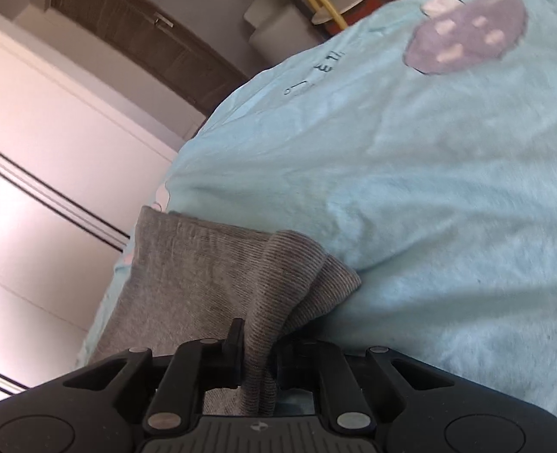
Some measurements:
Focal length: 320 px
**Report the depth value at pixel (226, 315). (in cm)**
Roughly 16.2 centimeters.

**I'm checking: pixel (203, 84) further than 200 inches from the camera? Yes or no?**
No.

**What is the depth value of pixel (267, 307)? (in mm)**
Around 106 millimeters.

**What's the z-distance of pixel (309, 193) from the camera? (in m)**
It's roughly 0.173 meters from the lens.

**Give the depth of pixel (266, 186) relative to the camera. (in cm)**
It's 20.7 centimeters away.

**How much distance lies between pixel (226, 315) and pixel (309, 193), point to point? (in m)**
The distance is about 0.079 meters.

